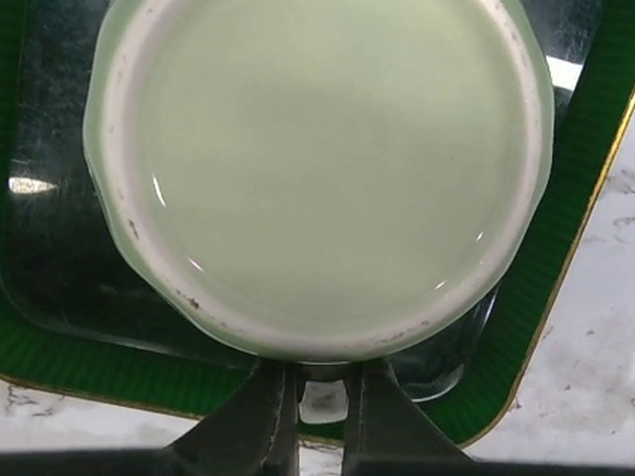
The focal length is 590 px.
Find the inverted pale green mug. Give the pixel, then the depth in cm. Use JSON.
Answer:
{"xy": [324, 118], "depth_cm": 9.8}

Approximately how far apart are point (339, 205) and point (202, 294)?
2.8cm

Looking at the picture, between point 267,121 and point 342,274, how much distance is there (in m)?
0.029

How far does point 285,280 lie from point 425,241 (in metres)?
0.025

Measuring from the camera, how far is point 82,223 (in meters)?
0.191

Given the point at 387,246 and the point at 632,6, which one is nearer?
the point at 387,246

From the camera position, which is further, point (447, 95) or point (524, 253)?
point (524, 253)

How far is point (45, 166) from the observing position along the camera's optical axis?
7.33 inches

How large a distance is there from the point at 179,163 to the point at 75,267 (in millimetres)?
113

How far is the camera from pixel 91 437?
21.6cm

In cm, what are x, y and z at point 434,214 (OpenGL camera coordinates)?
(2.0, 0.4, -10.1)

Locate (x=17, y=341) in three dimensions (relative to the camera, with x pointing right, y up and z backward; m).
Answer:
(-0.095, -0.033, -0.191)

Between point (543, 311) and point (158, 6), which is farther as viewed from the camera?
point (543, 311)

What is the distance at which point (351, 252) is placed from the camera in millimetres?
102

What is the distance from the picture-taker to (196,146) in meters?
0.098

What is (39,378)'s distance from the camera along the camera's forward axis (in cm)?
18.5

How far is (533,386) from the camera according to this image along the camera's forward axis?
218 mm

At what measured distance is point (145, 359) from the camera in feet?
0.661
